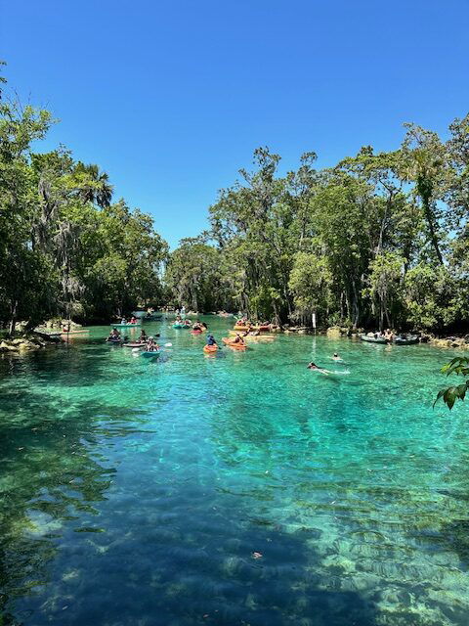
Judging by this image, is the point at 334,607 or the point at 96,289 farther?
the point at 96,289

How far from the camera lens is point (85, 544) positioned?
6973 mm

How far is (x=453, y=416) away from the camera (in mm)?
15914

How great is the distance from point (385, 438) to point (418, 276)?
29766 millimetres

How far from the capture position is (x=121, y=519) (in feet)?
25.6

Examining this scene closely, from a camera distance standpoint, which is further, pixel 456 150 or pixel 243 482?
pixel 456 150

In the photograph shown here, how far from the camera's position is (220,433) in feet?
43.9

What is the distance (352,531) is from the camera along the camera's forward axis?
754 centimetres

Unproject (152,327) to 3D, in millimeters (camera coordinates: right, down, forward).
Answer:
(-10740, 1865, 57938)

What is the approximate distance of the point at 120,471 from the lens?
33.2 feet

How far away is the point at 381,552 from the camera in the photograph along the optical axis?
22.6 ft

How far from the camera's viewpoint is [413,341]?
126 feet

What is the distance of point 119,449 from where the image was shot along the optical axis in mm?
11688

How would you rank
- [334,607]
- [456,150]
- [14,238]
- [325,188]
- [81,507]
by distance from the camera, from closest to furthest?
[334,607], [81,507], [14,238], [456,150], [325,188]

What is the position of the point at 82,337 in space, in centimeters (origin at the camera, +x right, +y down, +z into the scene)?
(-1455, 239, 4216)

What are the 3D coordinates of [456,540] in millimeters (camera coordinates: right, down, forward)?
(3674, 3754, 7273)

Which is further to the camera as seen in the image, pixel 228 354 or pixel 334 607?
pixel 228 354

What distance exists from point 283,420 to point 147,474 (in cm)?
628

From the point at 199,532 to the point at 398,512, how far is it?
3.80m

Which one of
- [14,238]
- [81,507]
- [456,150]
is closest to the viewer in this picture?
[81,507]

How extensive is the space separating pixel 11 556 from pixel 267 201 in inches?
1940

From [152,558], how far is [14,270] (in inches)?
1018

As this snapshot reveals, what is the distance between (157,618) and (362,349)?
31022 mm
